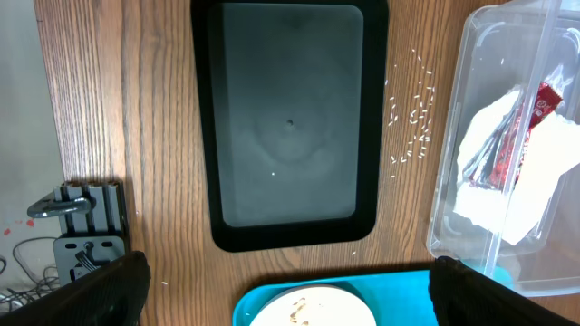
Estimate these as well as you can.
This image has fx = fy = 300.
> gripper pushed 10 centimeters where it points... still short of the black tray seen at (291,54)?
Yes.
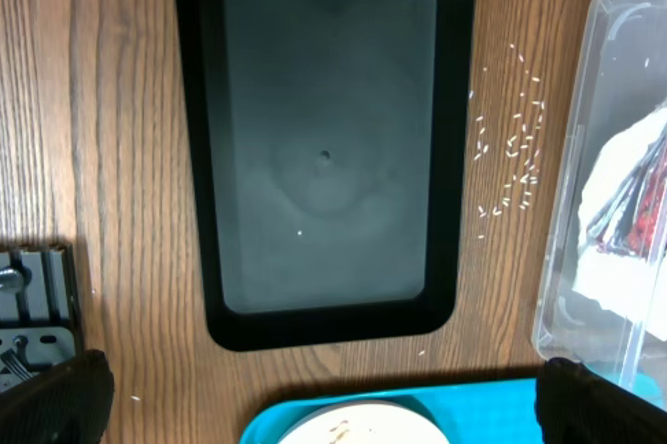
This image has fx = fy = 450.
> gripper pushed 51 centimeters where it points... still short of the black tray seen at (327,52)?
No.
